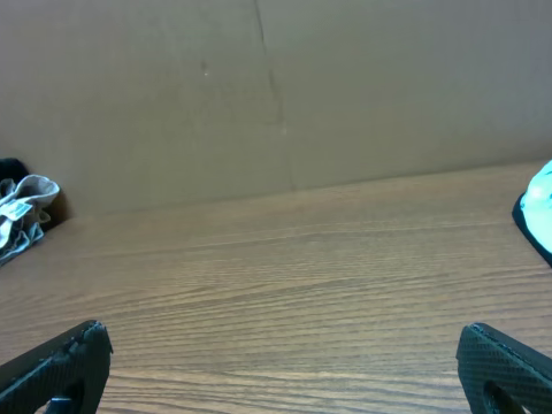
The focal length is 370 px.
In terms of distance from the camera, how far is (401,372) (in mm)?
288

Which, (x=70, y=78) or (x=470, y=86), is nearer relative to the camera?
(x=470, y=86)

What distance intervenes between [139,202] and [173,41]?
313 mm

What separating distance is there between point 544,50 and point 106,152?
0.701 meters

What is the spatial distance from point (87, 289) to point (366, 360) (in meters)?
0.383

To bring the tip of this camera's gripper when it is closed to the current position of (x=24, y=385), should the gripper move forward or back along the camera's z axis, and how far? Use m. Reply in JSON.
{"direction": "back", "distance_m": 0.029}

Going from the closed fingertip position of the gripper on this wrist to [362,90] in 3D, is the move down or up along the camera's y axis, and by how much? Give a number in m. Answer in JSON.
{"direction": "up", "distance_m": 0.207}

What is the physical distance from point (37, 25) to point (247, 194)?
1.388 feet

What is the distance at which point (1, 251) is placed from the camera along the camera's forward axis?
63.9 cm

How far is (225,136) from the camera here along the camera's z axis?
0.623 metres

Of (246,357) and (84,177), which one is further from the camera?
(84,177)

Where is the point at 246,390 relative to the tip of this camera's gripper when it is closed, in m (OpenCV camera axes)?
(-0.025, 0.116, 0.210)

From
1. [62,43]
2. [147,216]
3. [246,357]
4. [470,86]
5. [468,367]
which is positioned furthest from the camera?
[147,216]

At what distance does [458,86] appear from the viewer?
1.716 feet

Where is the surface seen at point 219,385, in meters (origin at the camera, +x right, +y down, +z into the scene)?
(-0.048, 0.151, 0.316)

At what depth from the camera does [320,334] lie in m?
0.343

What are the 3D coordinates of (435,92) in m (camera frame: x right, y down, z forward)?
(0.231, -0.166, 0.533)

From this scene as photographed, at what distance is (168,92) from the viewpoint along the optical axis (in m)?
0.600

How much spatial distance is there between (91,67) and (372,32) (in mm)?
438

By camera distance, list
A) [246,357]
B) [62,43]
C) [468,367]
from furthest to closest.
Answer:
[62,43] → [246,357] → [468,367]

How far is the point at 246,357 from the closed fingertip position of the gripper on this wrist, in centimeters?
26.5

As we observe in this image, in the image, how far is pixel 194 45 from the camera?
1.819ft

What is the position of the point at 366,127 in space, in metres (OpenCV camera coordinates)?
(0.140, -0.124, 0.575)

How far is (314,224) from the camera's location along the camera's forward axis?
1.738 ft

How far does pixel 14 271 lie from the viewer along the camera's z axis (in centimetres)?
60.4

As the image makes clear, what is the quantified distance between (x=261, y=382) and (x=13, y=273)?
0.504 meters

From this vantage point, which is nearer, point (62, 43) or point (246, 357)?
point (246, 357)
